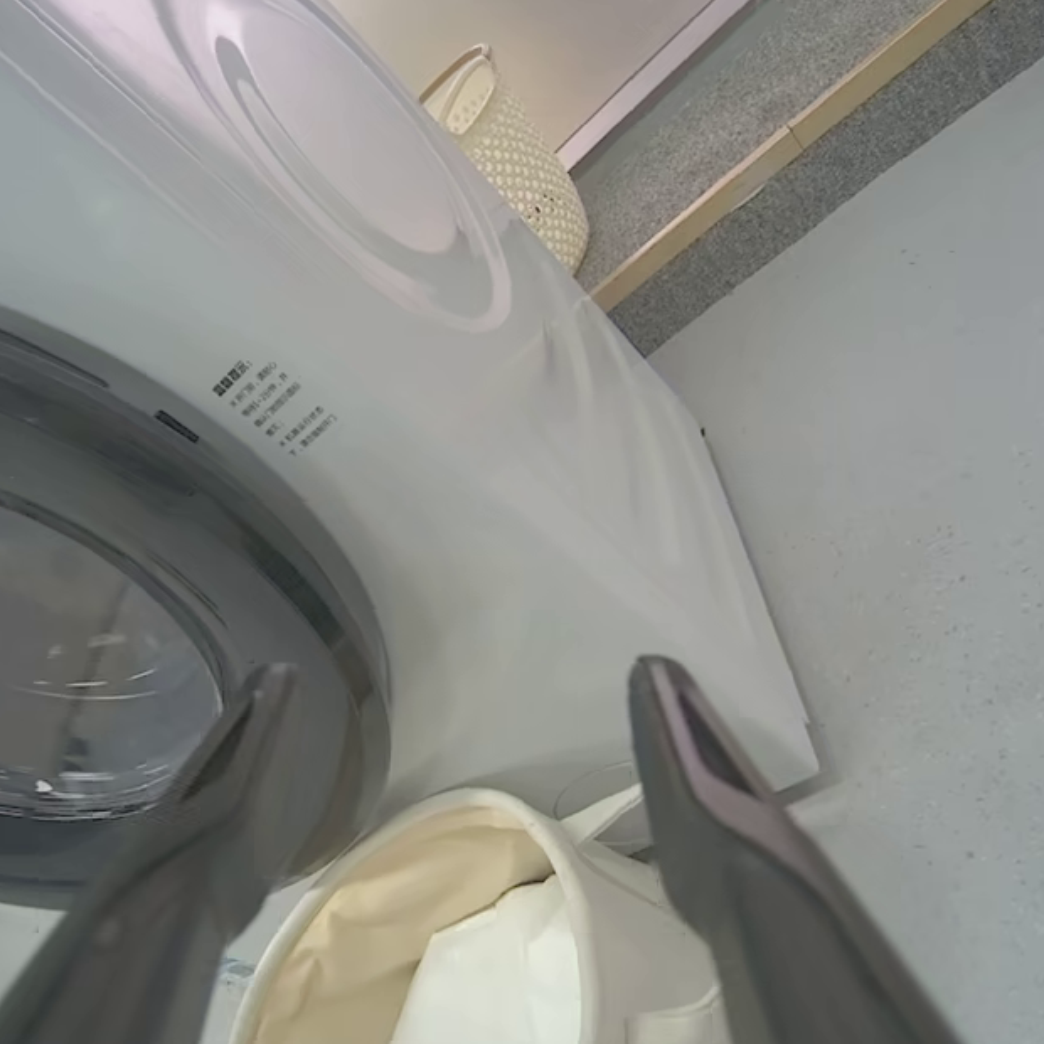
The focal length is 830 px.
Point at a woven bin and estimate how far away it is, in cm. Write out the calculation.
Location: (524, 152)
Edge pixels: (448, 67), (591, 229)
Apparent span = √((591 - 448)² + (229 - 67)²) = 216 px
Real span ≈ 25.3 cm
Distance = focal length × real span / apparent span = 830 × 25.3 / 216 = 97.2 cm
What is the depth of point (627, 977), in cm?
40.6
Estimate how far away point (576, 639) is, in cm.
46.7
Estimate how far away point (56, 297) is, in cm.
33.1
